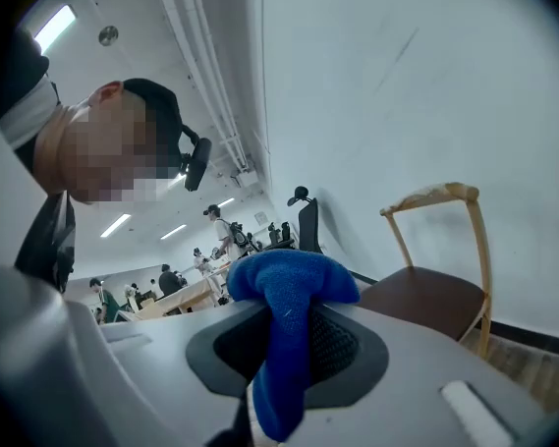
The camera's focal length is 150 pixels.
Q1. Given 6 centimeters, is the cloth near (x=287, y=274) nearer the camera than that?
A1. nope

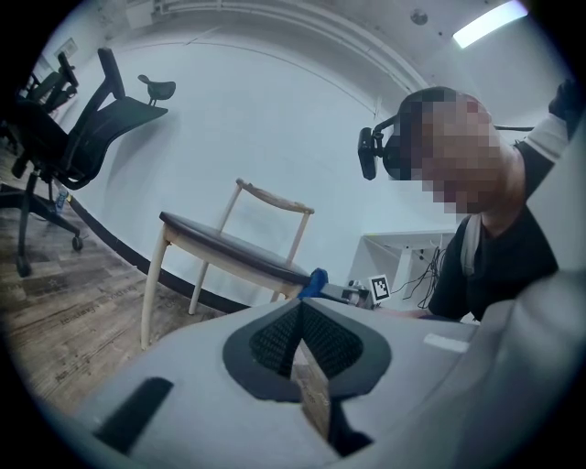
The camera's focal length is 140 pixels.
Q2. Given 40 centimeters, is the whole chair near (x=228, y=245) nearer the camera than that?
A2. yep

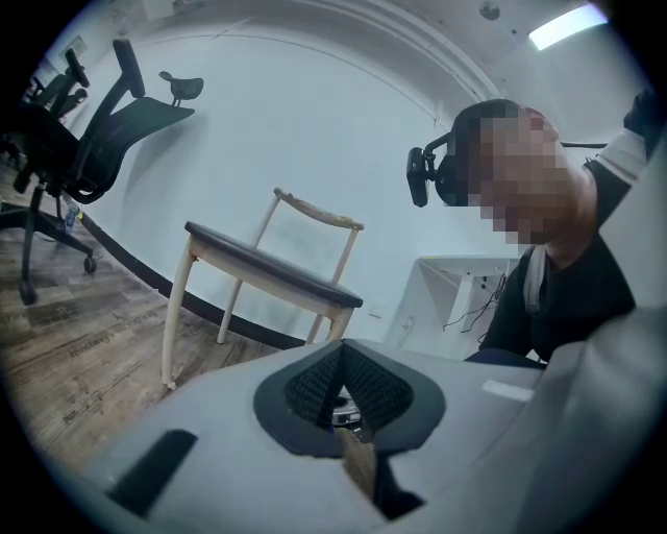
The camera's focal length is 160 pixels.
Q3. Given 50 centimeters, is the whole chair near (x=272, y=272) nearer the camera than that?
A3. yep

